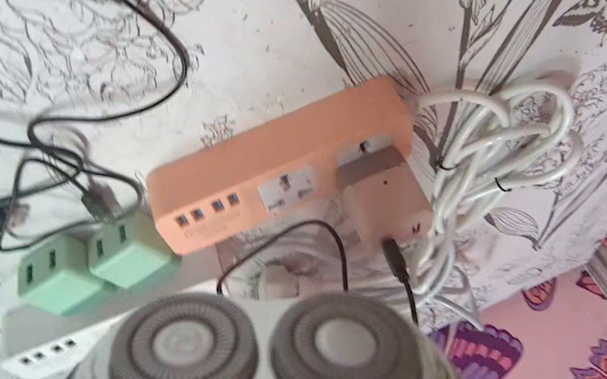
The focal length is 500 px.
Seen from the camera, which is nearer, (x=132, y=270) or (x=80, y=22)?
(x=80, y=22)

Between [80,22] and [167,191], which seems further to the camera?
[167,191]

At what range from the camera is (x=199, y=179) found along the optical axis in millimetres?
287

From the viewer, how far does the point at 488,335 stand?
0.85 m

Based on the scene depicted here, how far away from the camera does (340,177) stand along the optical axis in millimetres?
302

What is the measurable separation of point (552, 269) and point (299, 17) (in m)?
0.68

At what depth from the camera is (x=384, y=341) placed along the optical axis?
0.07 m

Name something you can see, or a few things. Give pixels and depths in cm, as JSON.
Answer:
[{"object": "peach socket strip", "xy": [275, 175], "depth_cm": 28.7}]

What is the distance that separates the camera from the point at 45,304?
317mm

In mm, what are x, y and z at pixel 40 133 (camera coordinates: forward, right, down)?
(240, -131, -26)

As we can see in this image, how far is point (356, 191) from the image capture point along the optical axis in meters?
0.29

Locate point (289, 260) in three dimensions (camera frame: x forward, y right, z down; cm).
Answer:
(44.3, -1.4, 5.3)

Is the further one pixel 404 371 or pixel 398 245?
pixel 398 245

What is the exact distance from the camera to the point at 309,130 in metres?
0.29

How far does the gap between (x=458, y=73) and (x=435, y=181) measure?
0.371 feet

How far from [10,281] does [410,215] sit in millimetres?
255

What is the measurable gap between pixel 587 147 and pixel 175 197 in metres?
0.40

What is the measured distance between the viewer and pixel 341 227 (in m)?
0.44
